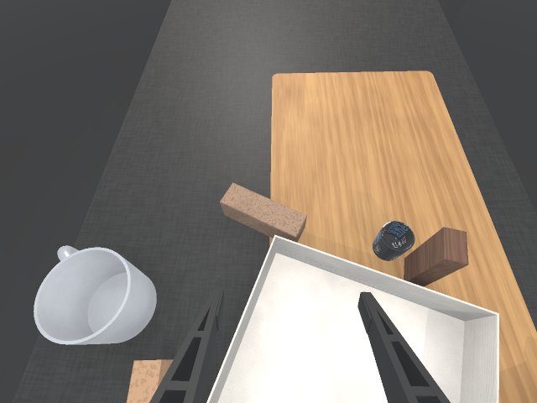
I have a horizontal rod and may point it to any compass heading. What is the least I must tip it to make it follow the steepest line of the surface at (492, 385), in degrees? 89
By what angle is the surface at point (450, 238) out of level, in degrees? 1
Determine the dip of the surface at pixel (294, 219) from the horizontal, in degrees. 0
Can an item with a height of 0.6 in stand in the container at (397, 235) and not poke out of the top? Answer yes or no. Yes.
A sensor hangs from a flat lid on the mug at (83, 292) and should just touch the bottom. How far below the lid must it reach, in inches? 2.4
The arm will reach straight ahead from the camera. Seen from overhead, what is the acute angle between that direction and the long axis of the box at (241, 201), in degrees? 59
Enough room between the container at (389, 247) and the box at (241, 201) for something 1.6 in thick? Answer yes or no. Yes.
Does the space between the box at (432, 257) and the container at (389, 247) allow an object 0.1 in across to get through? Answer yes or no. Yes.
